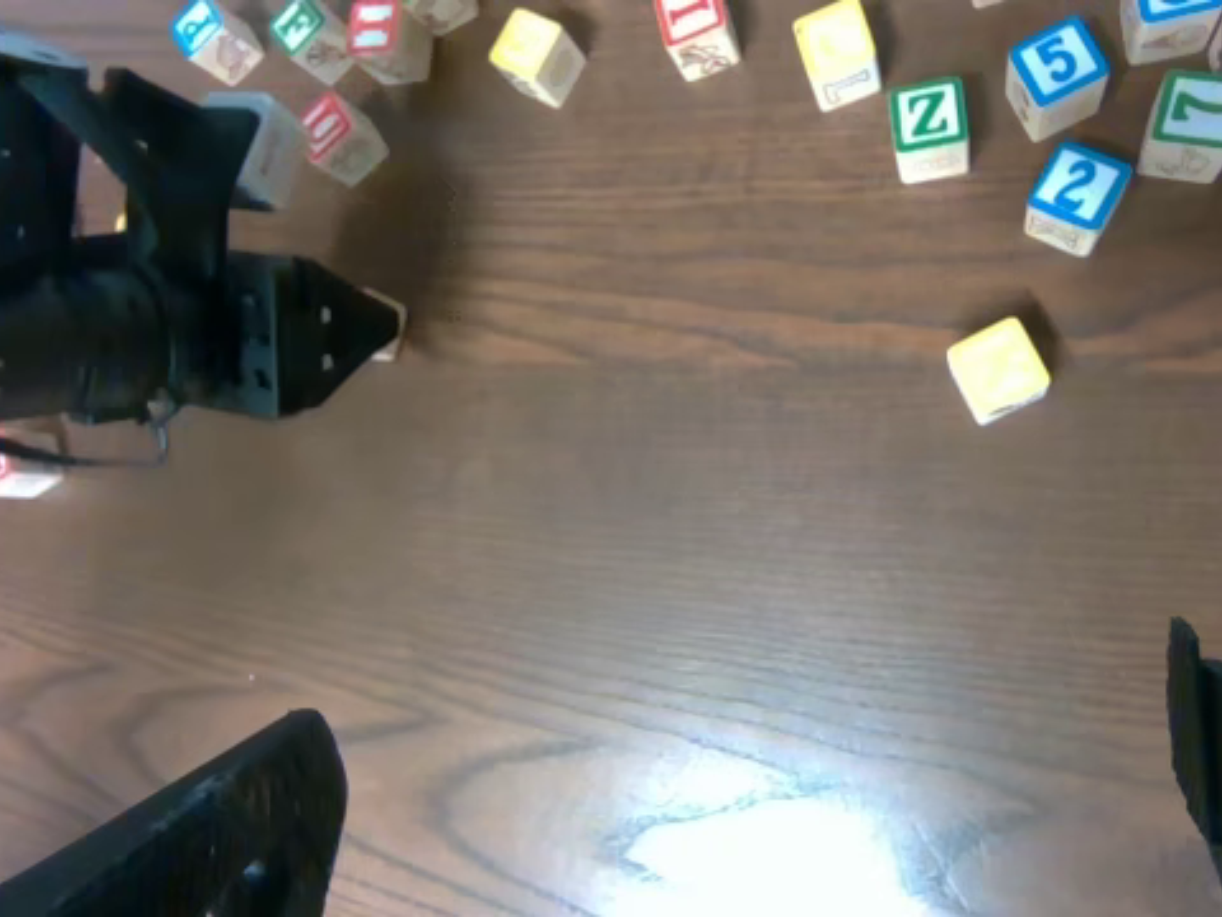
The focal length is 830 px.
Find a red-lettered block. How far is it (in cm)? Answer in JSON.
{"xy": [344, 141], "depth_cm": 42.9}
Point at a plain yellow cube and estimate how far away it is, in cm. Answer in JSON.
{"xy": [1001, 373], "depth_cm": 32.2}
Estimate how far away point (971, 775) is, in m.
0.34
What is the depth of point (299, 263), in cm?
34.1
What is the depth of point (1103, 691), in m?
0.33
